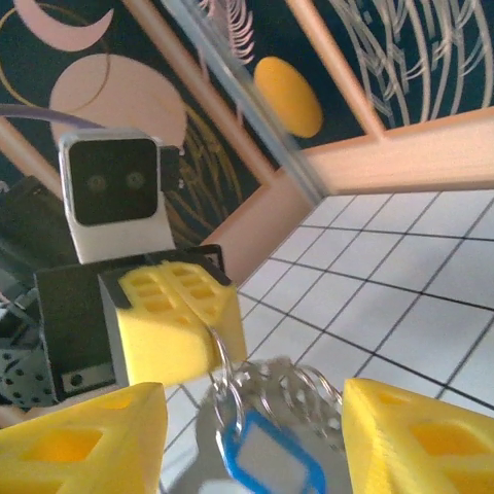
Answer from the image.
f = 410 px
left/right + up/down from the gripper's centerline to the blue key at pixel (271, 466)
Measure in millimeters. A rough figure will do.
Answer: The alignment correction needed for the blue key at pixel (271, 466) in the end effector's frame is 6mm right and 46mm down.
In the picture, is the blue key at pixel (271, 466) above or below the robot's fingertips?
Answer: In the picture, the blue key at pixel (271, 466) is below the robot's fingertips.
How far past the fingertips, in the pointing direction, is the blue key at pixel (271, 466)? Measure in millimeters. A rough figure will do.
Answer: In the pointing direction, the distance still to close between the jaws and the blue key at pixel (271, 466) is 16mm.
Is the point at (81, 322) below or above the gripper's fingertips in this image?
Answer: In the image, the point at (81, 322) is above the gripper's fingertips.
